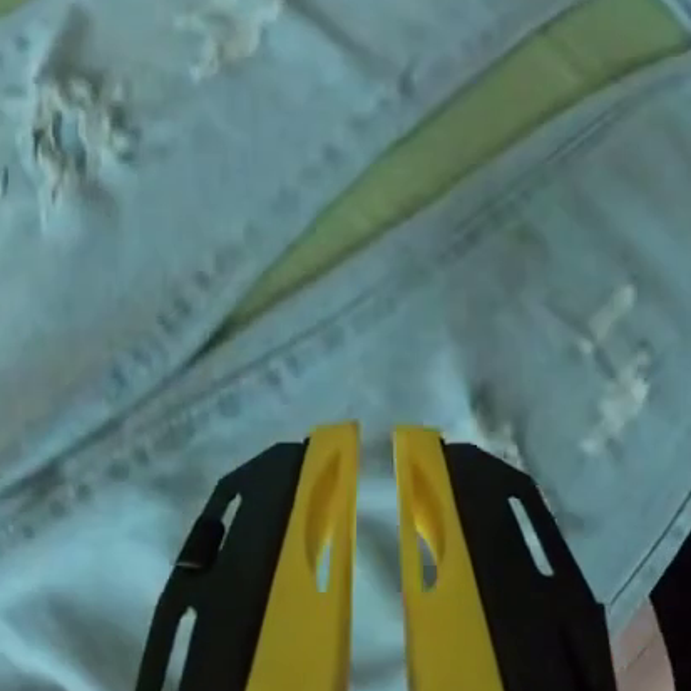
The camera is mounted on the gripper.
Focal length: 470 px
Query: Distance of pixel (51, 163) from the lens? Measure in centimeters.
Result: 29.9 centimeters.
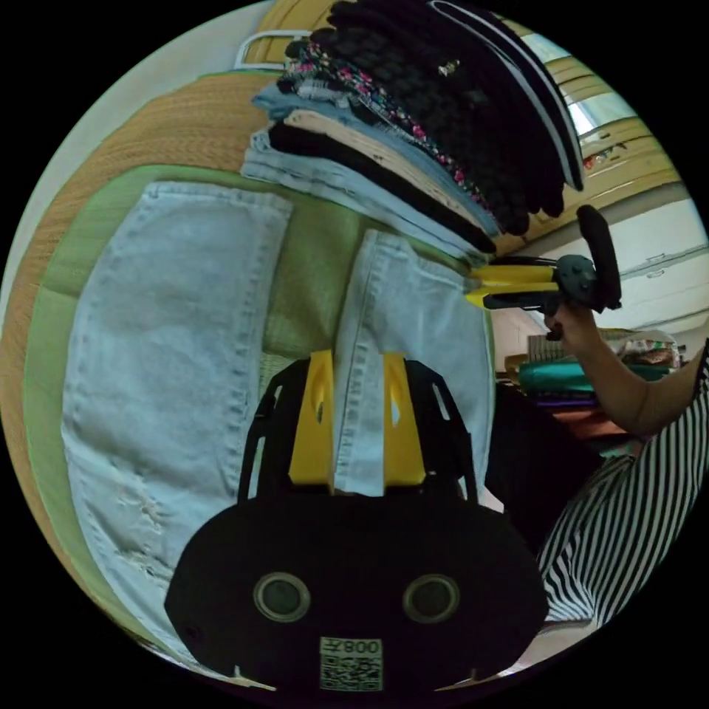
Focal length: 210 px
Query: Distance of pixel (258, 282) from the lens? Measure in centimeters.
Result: 11.6 centimeters.
